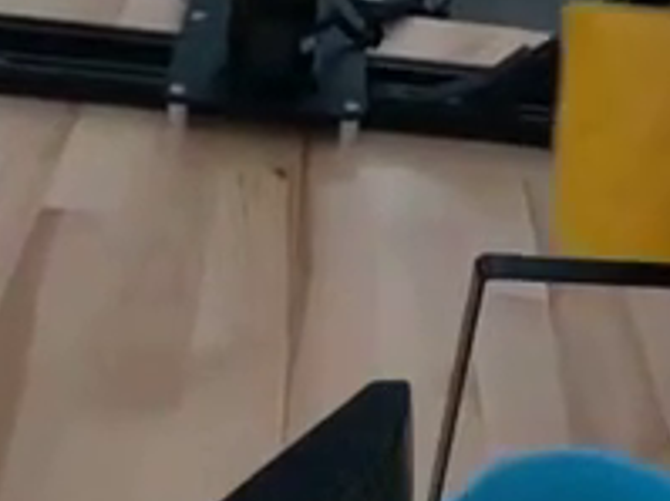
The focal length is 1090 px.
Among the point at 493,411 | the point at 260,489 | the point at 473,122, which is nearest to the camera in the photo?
the point at 260,489

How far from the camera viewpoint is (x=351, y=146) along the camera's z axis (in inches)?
28.02

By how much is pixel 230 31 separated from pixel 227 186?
10.5cm

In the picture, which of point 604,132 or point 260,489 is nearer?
point 260,489

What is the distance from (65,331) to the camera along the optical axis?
0.54m

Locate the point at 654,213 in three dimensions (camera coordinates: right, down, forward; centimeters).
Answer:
(12.4, -1.4, 41.0)

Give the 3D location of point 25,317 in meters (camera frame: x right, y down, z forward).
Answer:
(-0.147, 0.032, 0.549)

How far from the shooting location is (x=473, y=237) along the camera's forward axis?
64.1 cm

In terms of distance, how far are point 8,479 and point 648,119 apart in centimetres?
29.5

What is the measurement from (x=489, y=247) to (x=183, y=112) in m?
0.22

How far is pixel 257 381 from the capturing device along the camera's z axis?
1.727ft

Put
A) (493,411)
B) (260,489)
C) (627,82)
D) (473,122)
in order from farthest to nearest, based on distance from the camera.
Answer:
1. (473,122)
2. (493,411)
3. (627,82)
4. (260,489)

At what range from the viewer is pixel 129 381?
52.0 cm

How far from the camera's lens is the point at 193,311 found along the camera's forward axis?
56.4 cm

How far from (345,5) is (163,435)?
0.34 meters

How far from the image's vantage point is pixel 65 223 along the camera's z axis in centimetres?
61.3

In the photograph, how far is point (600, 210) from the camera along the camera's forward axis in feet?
1.38

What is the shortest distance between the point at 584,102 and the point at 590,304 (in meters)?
0.21

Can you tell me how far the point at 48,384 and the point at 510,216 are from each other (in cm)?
29.0

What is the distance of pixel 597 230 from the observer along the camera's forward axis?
16.68 inches

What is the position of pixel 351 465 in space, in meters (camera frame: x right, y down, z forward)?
(0.002, 0.017, 0.085)

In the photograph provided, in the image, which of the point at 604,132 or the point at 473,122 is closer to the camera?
the point at 604,132
